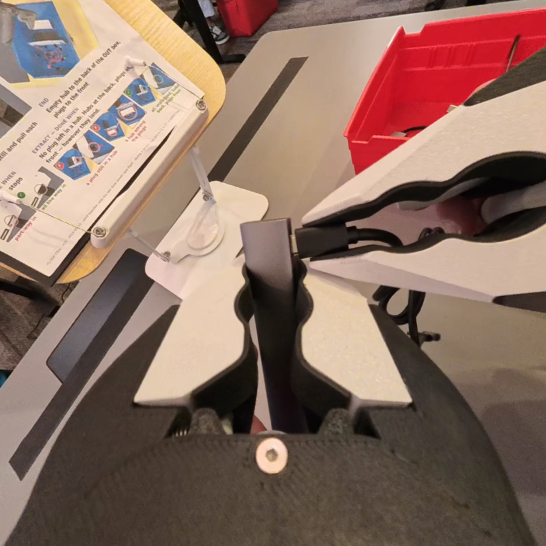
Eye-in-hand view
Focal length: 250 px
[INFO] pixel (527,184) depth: 103 mm.
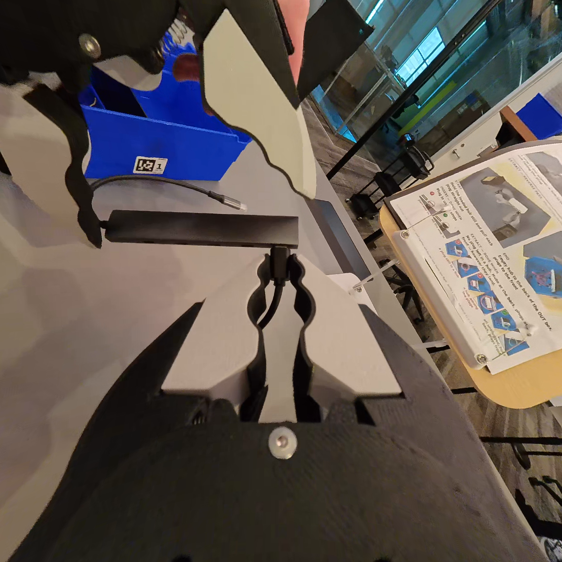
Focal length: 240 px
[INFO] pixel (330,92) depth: 4162 mm.
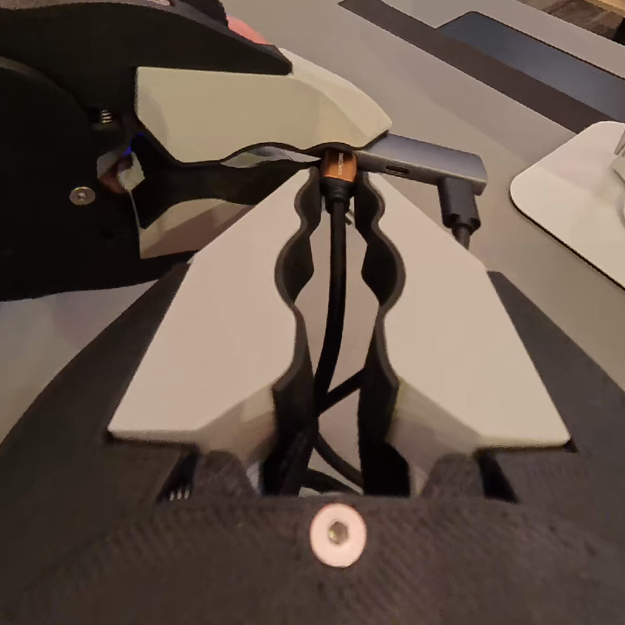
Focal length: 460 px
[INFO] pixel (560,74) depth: 439 mm.
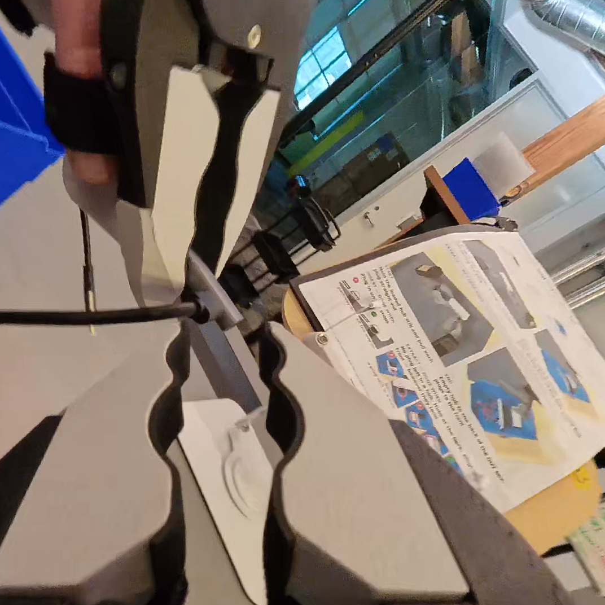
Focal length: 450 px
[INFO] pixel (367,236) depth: 4380 mm.
